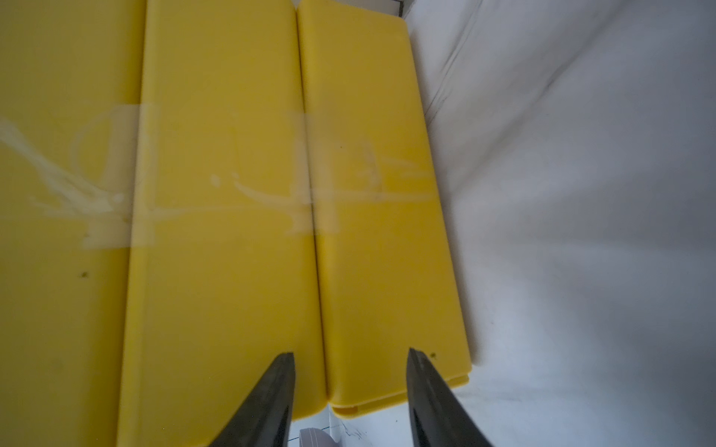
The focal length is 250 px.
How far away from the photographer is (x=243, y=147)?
0.116 m

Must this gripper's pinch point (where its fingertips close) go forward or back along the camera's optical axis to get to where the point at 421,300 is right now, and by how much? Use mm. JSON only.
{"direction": "forward", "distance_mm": 26}

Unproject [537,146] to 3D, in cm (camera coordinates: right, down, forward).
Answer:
(7.0, -2.7, 9.3)

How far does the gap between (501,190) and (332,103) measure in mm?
91

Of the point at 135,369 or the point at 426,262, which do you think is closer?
the point at 135,369

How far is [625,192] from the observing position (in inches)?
2.75

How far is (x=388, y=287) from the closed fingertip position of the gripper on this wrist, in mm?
37

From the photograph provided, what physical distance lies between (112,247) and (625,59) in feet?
0.584

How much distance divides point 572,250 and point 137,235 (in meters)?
0.157

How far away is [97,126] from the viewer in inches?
4.09

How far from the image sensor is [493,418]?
115 mm

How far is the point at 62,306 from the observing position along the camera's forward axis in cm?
8.7

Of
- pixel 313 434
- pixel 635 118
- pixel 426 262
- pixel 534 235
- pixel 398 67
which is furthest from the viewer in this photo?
pixel 313 434

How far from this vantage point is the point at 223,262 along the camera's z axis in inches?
4.05

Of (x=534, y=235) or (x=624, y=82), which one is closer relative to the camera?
(x=624, y=82)

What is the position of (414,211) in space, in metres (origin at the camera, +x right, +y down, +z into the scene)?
(0.034, -0.006, 0.132)

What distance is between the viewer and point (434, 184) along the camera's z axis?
0.139 metres

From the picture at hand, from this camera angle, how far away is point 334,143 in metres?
0.128

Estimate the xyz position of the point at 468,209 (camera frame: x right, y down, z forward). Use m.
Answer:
(0.060, -0.006, 0.127)

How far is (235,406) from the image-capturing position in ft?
0.306

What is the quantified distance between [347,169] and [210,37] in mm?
89

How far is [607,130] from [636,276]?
0.040 metres

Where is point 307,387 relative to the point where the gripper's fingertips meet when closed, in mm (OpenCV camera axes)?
(-18, 12, 7)

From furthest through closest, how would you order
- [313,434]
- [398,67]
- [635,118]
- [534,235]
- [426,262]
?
[313,434] > [398,67] > [426,262] > [534,235] > [635,118]

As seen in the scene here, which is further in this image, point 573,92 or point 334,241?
point 334,241

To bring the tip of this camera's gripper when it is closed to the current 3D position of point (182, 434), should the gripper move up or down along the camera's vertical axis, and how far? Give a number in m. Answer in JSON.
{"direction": "down", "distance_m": 0.018}

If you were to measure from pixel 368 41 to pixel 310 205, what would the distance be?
0.101 m
